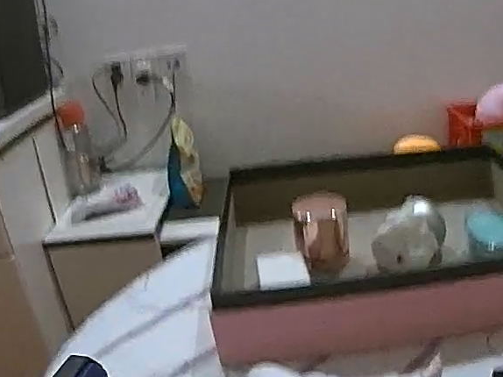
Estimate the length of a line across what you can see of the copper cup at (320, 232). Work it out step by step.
Real span: about 4.3 cm
Edge pixels: (294, 233), (347, 232)
Apparent span = sqrt((347 - 294)^2 + (233 - 232)^2) = 53 px
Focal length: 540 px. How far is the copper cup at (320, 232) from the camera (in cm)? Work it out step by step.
Depth = focal length * real span / apparent span = 540 * 4.3 / 53 = 43.8 cm
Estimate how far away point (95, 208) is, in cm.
128.2
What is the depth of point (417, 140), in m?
1.327
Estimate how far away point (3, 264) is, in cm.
102.9
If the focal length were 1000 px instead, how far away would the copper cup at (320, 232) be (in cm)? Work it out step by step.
Depth = focal length * real span / apparent span = 1000 * 4.3 / 53 = 81.1 cm
